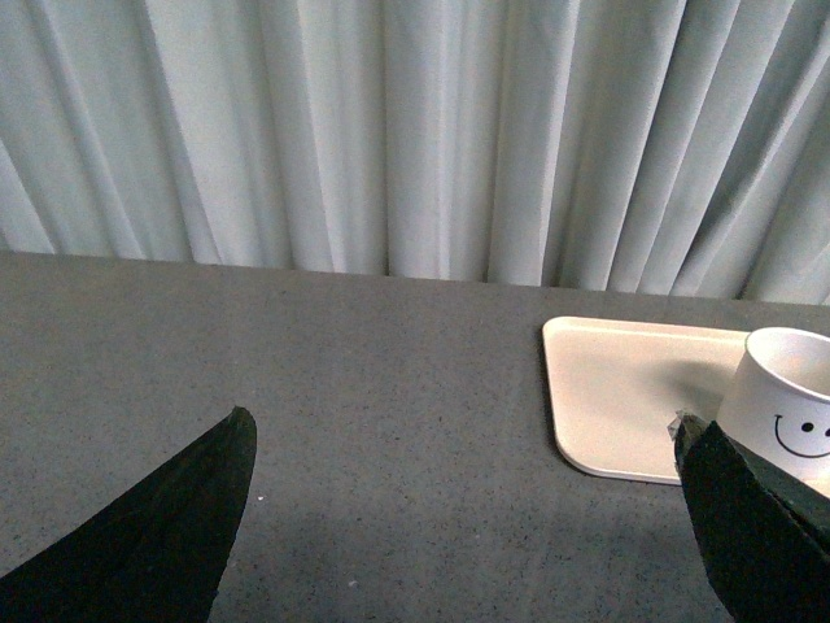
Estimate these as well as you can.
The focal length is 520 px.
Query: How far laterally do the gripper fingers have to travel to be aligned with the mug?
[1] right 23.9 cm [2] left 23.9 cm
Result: 1
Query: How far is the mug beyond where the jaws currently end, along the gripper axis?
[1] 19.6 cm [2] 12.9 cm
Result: 1
